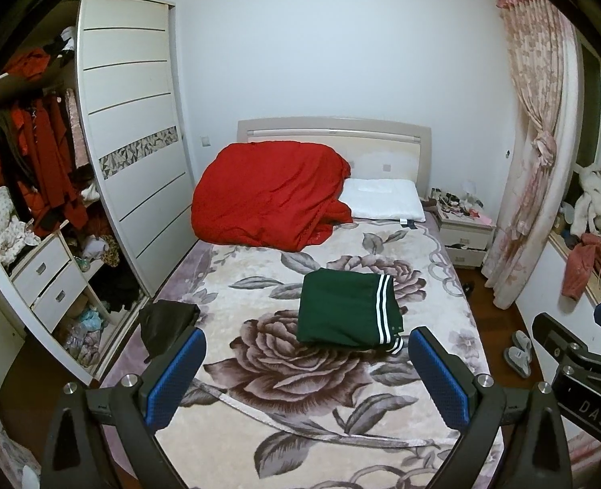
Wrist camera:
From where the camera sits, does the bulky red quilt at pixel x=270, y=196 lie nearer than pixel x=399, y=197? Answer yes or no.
yes
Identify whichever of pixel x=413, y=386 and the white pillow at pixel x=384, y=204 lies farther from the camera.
the white pillow at pixel x=384, y=204
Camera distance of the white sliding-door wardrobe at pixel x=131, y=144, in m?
approximately 1.175m
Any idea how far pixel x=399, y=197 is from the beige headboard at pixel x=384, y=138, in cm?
approximately 41.5cm
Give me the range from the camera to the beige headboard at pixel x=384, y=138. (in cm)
approximately 143.7cm
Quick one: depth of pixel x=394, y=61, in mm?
approximately 1184mm
